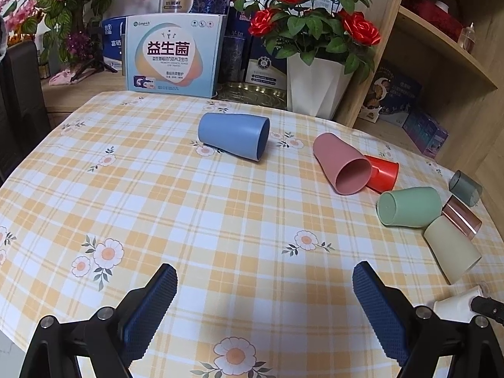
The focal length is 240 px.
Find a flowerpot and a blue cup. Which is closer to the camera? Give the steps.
Flowerpot: at (315, 88), depth ≈ 49.4 cm
Blue cup: at (242, 135), depth ≈ 34.4 cm
Compare the depths: 34.4 < 49.4
Answer: blue cup
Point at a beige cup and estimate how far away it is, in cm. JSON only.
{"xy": [455, 254], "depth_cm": 26.7}
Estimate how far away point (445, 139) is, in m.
0.628
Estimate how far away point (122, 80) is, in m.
0.637
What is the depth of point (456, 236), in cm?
28.1
